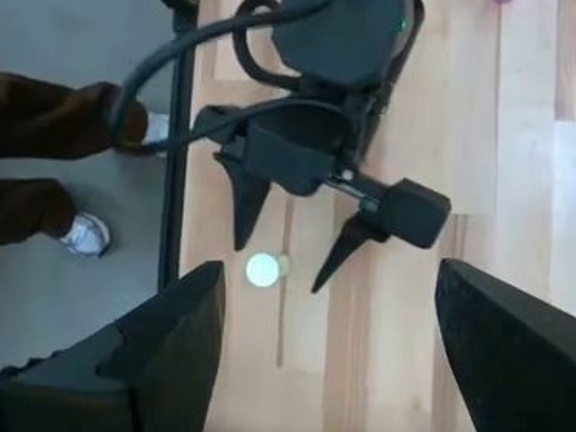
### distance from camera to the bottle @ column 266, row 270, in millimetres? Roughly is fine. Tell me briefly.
About 388 millimetres from the camera.

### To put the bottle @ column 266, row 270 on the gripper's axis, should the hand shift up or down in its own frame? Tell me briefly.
It's down in the gripper's frame.

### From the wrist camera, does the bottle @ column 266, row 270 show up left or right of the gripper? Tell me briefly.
For the bottle @ column 266, row 270, it's left.

